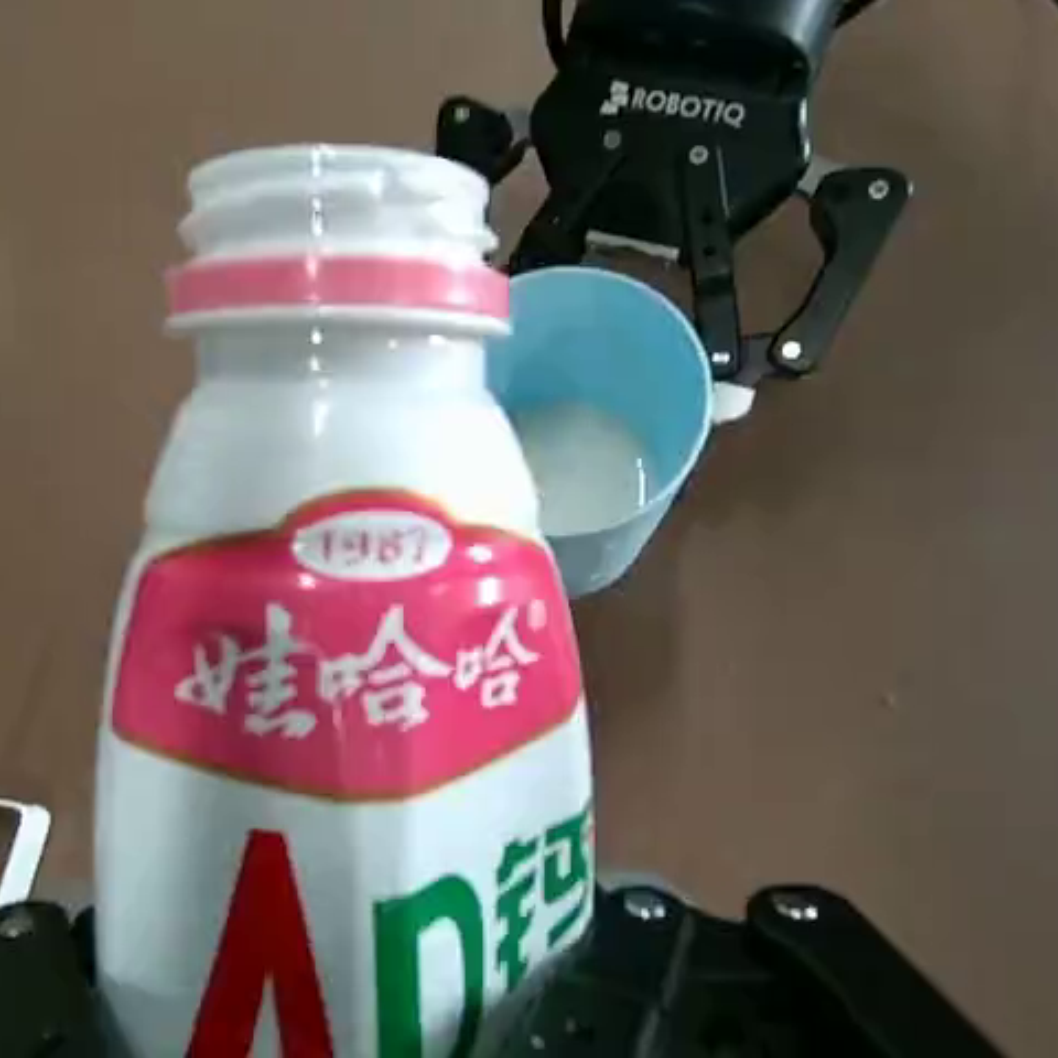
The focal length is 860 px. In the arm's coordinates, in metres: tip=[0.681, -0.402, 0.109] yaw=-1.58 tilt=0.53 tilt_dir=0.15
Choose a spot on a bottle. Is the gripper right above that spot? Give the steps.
Bottle: pixel (344, 728)
Where the gripper would land: (397, 818)
Gap right in the image ≈ 0.008 m (measured in the arm's xy plane; from this camera angle, the point appears left of the landing spot)
Gap up in the image ≈ 0.002 m
Image right, in the arm's axes = (cos(yaw), sin(yaw)) = (cos(-1.58), sin(-1.58)) = (-0.009, -1.000)
Image up, in the arm's axes = (-sin(yaw), cos(yaw)) = (1.000, -0.009)
Move = gap right × image right + gap up × image up = 0.008 × (-0.009, -1.000) + 0.002 × (1.000, -0.009) = (0.002, -0.008) m
New position = tip + move = (0.681, -0.402) + (0.002, -0.008) = (0.683, -0.410) m
Length of the move = √(0.002² + (-0.008)²) = 0.008 m
Lined up (within 0.02 m)? 0.008 < 0.02, so yes
